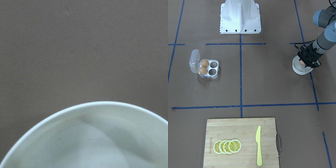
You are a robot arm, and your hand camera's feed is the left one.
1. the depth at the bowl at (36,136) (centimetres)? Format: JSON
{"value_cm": 15.6}
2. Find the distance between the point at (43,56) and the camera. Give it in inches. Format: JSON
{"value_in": 6.3}
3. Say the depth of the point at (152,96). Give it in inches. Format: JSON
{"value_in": 6.6}
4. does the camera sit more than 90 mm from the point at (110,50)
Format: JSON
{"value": true}
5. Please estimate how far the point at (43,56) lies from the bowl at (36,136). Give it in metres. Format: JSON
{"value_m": 0.056}
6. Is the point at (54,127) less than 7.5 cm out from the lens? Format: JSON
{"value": false}
